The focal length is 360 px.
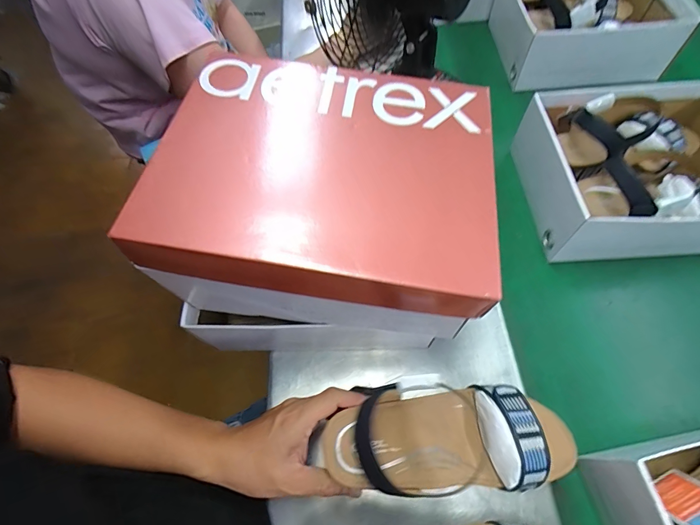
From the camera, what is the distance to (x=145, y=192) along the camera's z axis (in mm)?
260

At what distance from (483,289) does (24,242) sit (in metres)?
1.884

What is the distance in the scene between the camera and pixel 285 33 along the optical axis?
2.379 feet

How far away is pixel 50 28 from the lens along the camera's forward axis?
0.531 meters

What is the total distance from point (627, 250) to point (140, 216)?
0.552 metres

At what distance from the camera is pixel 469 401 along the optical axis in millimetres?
373

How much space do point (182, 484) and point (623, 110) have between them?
0.708m

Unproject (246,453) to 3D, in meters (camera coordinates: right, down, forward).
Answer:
(-0.086, 0.161, 0.301)

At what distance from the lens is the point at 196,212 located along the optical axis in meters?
0.286

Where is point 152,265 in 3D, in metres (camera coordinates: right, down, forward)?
(-0.145, 0.002, 0.263)

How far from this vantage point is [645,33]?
1.893 ft

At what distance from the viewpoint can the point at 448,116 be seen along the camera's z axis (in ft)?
1.055

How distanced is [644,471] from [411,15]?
1.625ft

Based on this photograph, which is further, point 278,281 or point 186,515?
point 186,515

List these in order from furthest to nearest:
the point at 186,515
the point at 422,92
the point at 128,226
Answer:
the point at 422,92 > the point at 186,515 > the point at 128,226

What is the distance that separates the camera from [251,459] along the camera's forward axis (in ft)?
0.983

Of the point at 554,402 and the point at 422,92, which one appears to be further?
the point at 554,402

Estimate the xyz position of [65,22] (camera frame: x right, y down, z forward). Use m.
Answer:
(-0.389, -0.328, 0.492)

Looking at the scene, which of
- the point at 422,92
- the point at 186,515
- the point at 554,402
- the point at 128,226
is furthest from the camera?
the point at 554,402

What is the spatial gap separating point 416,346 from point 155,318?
3.989ft

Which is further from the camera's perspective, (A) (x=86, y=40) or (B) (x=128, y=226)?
(A) (x=86, y=40)

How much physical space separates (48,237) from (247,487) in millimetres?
1633

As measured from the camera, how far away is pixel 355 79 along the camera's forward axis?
0.335 meters
